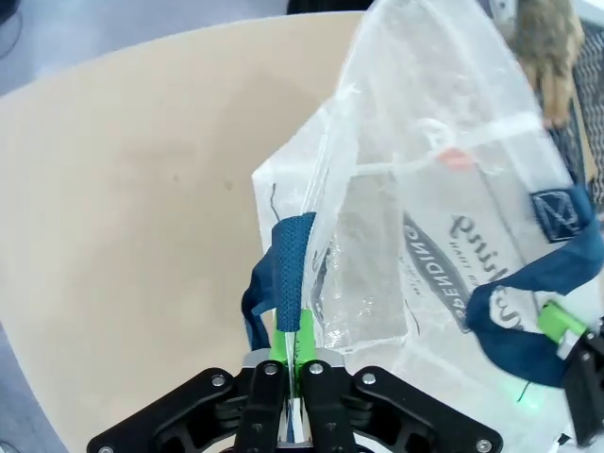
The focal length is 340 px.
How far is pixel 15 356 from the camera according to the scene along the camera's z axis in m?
0.350

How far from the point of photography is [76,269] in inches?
14.02

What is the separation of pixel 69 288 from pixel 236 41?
36.5 cm

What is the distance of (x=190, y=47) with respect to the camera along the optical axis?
14.09 inches

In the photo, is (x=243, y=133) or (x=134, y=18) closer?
(x=243, y=133)

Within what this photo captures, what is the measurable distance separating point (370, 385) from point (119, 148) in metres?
0.374

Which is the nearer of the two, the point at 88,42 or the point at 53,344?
the point at 53,344

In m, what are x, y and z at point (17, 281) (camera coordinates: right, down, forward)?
(-0.361, 0.062, 0.340)

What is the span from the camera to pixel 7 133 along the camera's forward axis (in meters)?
0.320

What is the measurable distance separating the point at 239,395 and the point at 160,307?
1.046ft

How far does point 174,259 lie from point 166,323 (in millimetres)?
79

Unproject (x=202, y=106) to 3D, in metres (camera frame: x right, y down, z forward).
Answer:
(-0.107, -0.148, 0.370)

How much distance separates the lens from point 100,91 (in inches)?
13.52

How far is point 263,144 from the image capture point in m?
0.386

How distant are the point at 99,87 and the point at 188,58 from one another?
0.379 feet

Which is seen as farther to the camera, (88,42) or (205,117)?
(88,42)

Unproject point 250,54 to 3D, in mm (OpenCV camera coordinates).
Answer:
(-53, -216, 372)

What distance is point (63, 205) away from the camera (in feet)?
1.139

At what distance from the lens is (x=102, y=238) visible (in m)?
0.360

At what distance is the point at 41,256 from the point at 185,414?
1.271 feet

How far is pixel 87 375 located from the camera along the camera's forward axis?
1.198 feet
